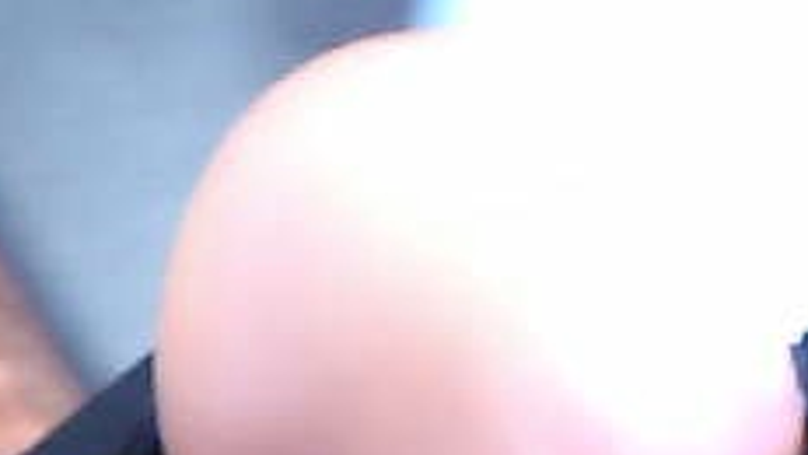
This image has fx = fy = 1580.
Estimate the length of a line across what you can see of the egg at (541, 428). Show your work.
Physical size ≈ 4.1 cm
Edge pixels: (162, 428), (799, 428)
Apparent size = 799 − 162 = 637 px
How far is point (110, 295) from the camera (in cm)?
31.2
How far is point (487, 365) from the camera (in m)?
0.091
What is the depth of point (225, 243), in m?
0.099
